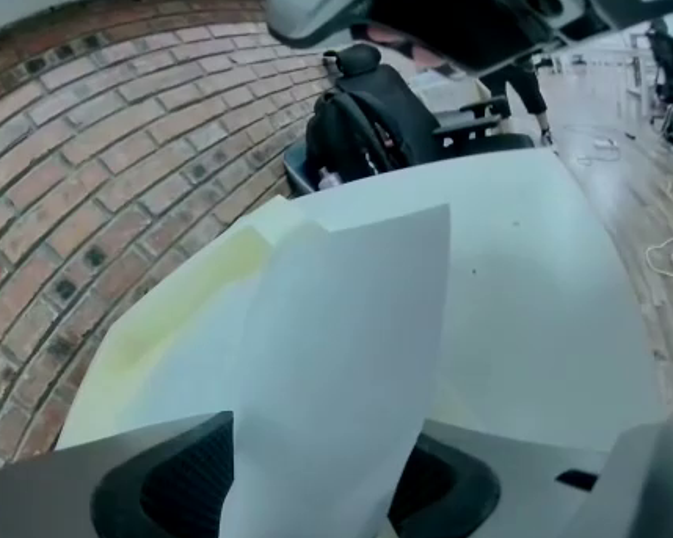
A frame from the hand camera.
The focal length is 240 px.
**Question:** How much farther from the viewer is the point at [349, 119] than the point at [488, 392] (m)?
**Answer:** ~0.454 meters

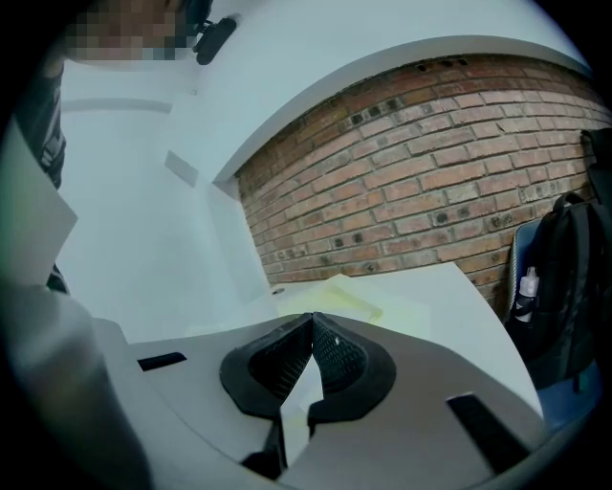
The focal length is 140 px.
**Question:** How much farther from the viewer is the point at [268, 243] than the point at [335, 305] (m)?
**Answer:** ~0.373 meters

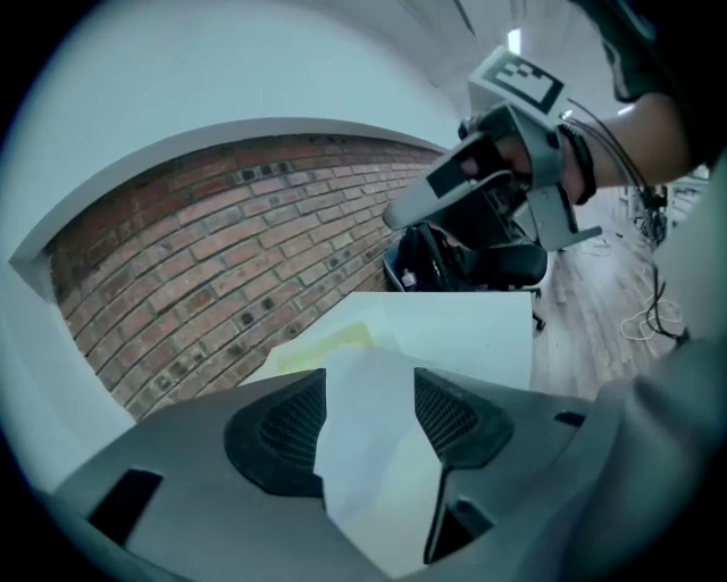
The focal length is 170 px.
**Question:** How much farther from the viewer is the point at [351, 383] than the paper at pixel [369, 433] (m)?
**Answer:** ~0.088 meters

